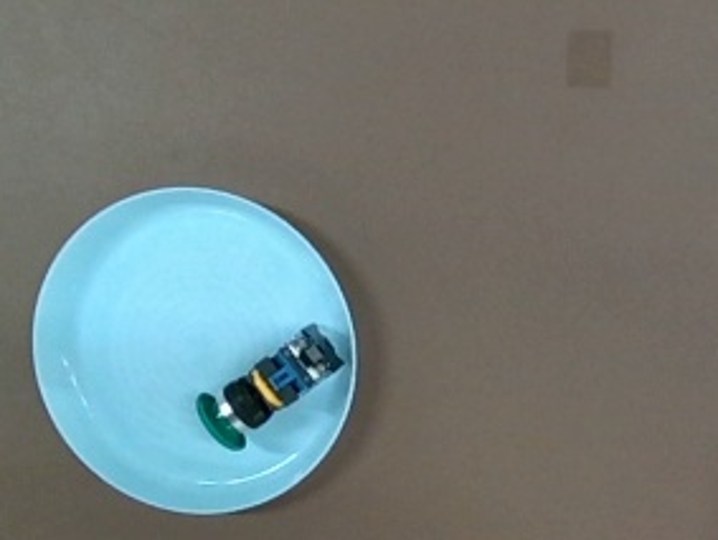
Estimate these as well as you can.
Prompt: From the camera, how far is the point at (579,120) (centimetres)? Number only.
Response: 54.2

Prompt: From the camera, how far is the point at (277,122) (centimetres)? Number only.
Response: 57.6

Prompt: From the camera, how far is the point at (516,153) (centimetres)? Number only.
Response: 55.0

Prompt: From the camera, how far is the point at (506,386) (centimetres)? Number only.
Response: 55.4

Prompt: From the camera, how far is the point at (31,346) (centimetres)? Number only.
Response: 61.0

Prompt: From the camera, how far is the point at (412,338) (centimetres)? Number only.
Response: 56.4

